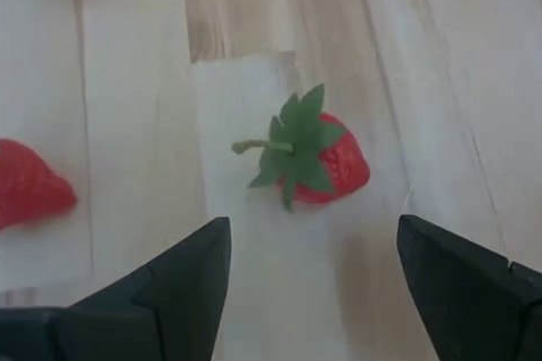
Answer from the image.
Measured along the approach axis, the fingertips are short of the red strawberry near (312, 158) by 1.8 cm.
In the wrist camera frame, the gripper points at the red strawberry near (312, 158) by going up.
